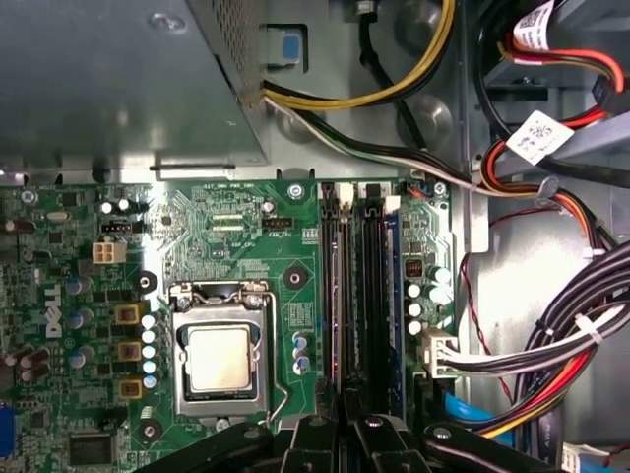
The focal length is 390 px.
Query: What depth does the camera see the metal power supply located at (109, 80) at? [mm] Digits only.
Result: 91
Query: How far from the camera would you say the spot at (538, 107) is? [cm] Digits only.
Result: 20.5
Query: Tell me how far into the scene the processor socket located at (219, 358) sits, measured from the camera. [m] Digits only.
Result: 0.190
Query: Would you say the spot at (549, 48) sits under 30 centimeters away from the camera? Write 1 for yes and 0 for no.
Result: 1
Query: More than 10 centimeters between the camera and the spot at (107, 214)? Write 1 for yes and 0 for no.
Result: 1
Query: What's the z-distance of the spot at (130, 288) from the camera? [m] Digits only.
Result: 0.194
